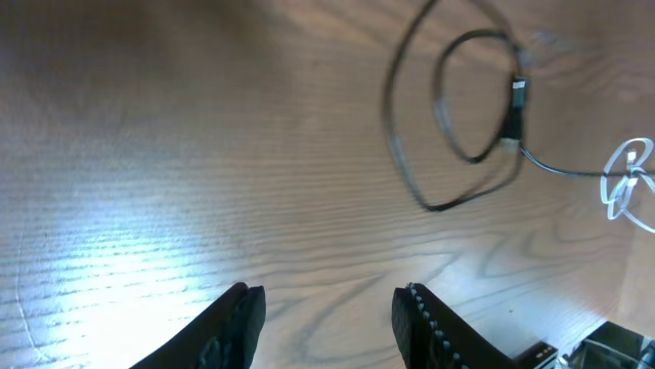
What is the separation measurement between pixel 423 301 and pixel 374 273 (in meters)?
0.204

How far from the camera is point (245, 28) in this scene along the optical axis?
0.601 ft

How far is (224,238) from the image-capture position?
20.0 centimetres

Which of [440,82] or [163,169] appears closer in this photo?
[163,169]

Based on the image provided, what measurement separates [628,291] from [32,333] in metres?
1.091

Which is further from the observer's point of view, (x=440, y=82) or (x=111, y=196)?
(x=440, y=82)

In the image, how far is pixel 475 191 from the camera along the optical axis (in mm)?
342

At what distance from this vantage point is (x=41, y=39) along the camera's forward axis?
13.8cm

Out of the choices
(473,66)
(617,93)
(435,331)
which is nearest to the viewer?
(435,331)

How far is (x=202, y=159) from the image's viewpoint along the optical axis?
7.25 inches

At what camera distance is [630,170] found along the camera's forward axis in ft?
2.045

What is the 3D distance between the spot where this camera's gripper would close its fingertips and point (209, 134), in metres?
0.126

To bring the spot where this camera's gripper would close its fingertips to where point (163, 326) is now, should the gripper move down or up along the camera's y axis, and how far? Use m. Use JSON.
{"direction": "down", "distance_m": 0.048}

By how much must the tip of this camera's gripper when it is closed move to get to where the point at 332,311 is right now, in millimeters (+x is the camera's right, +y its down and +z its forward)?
(2, 66, 167)

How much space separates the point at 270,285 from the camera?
8.87 inches

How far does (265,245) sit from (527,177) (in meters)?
0.339

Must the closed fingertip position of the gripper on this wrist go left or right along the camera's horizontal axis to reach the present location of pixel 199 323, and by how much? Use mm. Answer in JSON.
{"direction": "left", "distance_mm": 26}

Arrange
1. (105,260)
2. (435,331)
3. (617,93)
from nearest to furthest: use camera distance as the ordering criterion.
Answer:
(435,331)
(105,260)
(617,93)

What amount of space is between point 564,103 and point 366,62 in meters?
0.329

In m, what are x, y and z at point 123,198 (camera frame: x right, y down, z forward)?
(-0.105, 0.007, 0.167)

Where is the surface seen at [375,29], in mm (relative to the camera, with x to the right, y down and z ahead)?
(31, -109, 232)

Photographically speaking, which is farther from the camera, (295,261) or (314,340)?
(314,340)

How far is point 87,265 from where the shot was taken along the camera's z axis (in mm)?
163

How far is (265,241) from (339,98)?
10.7cm

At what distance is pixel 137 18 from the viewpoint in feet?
0.509

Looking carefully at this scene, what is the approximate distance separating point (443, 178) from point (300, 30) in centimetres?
18.5

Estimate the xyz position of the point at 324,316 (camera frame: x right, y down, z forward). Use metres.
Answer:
(-0.004, 0.102, 0.259)
